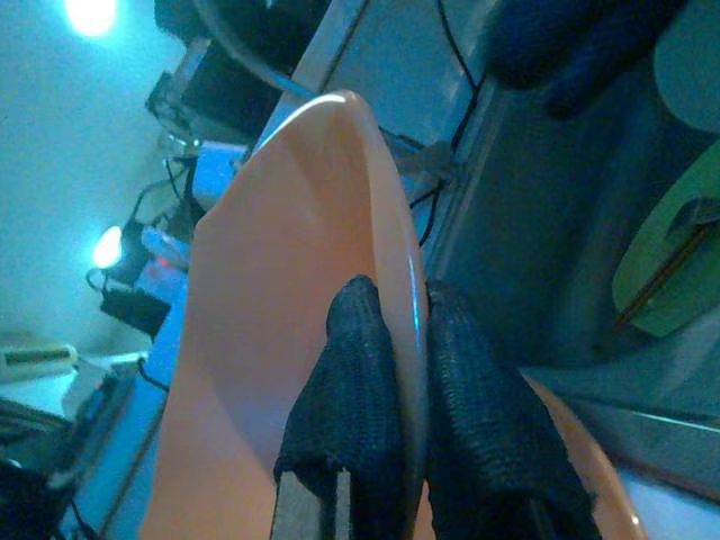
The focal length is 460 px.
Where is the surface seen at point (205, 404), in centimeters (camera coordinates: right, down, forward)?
(-8.1, 6.8, 23.4)

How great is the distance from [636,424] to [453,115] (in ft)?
1.606

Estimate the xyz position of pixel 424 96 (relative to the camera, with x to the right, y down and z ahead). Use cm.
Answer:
(7.8, -22.4, 58.3)

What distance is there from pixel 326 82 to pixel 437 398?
54.9 cm

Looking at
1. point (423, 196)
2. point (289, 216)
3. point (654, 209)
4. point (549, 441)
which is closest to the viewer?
point (549, 441)

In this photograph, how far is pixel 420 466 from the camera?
0.223 ft

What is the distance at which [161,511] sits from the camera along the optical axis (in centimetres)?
21.5

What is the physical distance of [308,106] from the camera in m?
0.140

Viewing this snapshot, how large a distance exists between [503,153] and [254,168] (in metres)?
0.388

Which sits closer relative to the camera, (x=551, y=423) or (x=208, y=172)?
(x=551, y=423)

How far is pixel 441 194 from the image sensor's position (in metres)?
0.548

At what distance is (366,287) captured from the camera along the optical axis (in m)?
0.087

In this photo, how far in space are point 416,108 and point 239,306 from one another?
0.437 meters

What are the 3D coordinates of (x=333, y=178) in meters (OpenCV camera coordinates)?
(-0.010, -0.030, 0.149)

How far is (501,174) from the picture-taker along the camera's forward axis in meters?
0.501

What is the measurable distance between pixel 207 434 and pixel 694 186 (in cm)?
45.0

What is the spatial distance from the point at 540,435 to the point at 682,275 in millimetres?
399

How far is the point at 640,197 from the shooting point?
1.598 ft

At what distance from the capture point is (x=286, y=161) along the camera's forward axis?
168 millimetres

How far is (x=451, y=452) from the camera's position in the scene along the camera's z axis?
0.062 m

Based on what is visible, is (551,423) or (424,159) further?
(424,159)

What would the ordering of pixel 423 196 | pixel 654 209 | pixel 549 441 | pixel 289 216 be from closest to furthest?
pixel 549 441
pixel 289 216
pixel 654 209
pixel 423 196

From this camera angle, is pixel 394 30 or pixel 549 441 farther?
pixel 394 30
